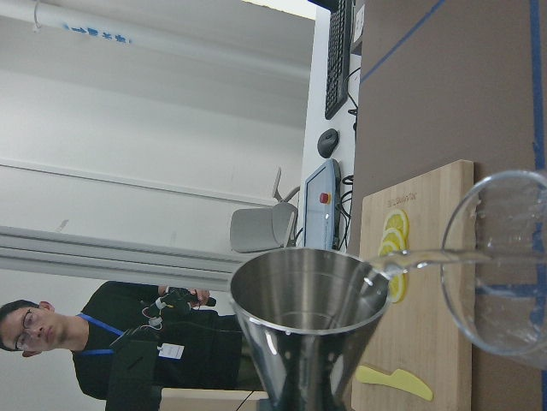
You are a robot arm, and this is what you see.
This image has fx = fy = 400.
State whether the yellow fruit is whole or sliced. The yellow fruit is sliced.
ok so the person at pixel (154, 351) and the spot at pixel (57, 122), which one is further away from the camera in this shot The spot at pixel (57, 122).
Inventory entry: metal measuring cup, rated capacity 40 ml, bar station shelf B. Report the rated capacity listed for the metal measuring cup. The listed rated capacity is 40 ml.
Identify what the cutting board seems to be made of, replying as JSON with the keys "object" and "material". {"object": "cutting board", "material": "wood"}
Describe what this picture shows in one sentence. In a sideways view, clear liquid pours from a glass container into a shiny metal cup near a cutting board with yellow fruit, while a person wearing glasses and a blue lanyard holds a device in the background.
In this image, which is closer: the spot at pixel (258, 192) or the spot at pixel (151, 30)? The spot at pixel (151, 30).
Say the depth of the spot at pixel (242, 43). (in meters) 2.46 m.
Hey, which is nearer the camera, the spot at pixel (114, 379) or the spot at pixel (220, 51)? The spot at pixel (114, 379).
